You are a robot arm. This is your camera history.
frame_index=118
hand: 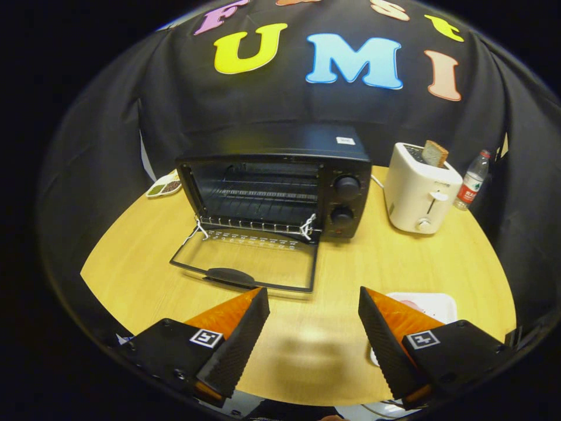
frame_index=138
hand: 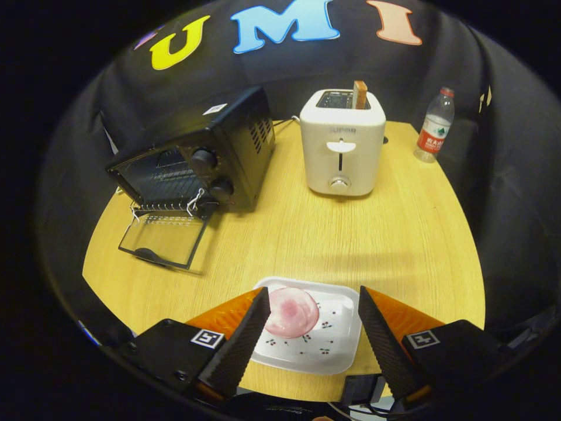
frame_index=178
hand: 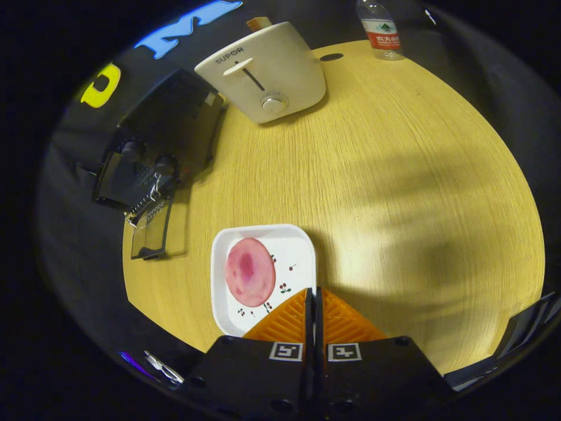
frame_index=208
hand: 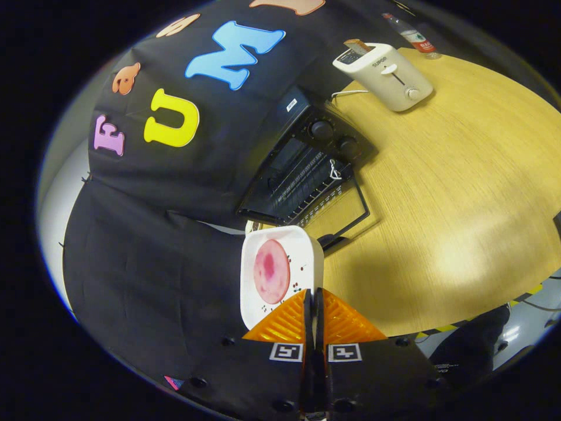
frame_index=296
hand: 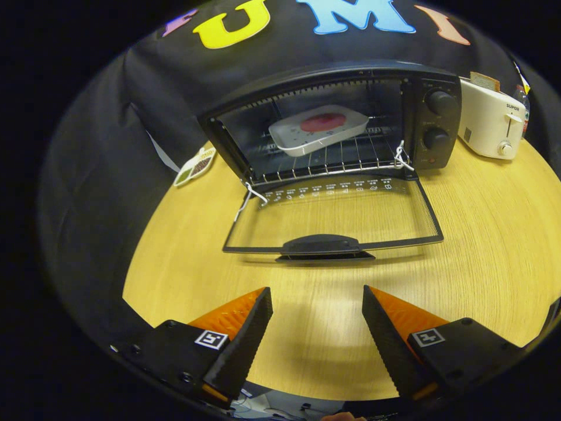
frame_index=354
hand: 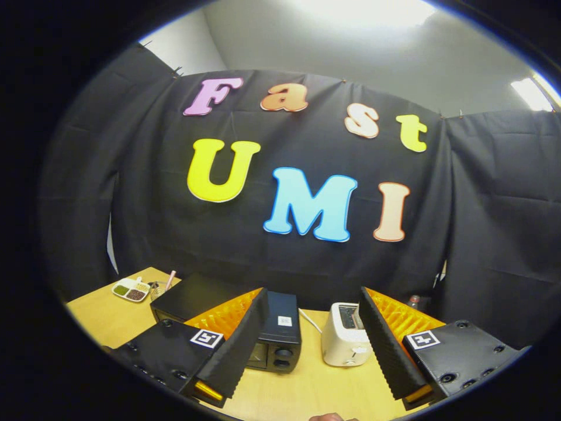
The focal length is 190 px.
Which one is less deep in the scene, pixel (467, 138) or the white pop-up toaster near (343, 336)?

the white pop-up toaster near (343, 336)

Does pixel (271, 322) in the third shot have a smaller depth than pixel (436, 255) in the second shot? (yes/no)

yes

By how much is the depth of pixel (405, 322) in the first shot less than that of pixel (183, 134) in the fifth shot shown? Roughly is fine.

25 in

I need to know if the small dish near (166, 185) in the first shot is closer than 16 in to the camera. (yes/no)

no

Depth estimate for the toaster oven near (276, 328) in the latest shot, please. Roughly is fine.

12 in

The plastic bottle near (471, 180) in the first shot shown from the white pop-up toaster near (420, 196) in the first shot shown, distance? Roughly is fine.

12 in

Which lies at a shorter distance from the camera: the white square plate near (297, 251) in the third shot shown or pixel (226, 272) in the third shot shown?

the white square plate near (297, 251) in the third shot shown

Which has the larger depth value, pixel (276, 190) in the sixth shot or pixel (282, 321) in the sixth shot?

pixel (276, 190) in the sixth shot

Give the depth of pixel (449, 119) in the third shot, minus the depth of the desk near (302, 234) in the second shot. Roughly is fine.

-6 in

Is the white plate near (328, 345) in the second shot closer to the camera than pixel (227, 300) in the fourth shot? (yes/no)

yes

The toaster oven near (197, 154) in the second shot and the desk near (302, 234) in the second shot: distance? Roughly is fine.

8 in

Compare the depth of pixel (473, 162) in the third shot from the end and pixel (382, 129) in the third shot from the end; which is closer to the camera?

pixel (473, 162) in the third shot from the end

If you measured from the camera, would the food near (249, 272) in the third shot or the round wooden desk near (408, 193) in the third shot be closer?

the round wooden desk

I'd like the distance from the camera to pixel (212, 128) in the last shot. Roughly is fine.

32 in

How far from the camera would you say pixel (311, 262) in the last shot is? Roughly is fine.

30 in

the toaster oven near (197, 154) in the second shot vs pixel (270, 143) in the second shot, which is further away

pixel (270, 143) in the second shot

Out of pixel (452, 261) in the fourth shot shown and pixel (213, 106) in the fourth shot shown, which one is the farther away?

pixel (213, 106) in the fourth shot shown

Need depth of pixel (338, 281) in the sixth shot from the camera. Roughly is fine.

30 in

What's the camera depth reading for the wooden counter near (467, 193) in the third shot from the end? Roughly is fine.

6 in

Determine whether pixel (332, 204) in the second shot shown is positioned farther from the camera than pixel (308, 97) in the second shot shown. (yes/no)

no

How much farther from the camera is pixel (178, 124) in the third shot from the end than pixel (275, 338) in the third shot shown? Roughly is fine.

22 in

